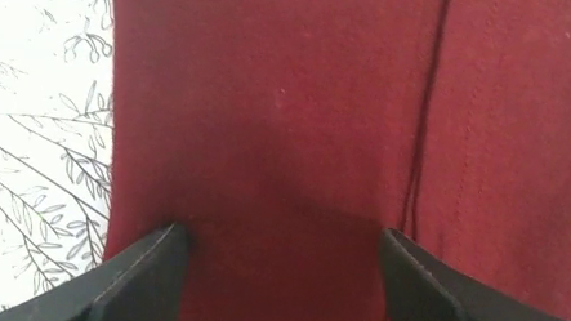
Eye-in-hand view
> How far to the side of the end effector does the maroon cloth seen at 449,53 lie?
My estimate is 5.1 cm to the right.
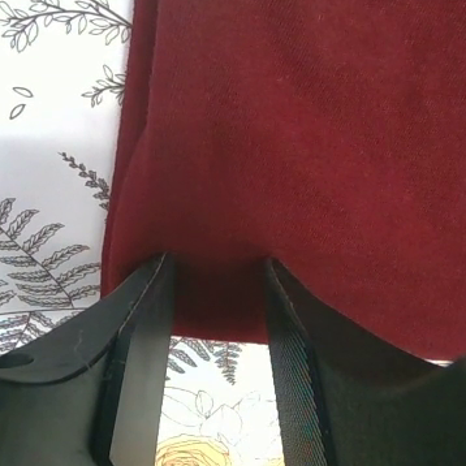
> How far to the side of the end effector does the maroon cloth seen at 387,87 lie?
My estimate is 4.6 cm to the right.
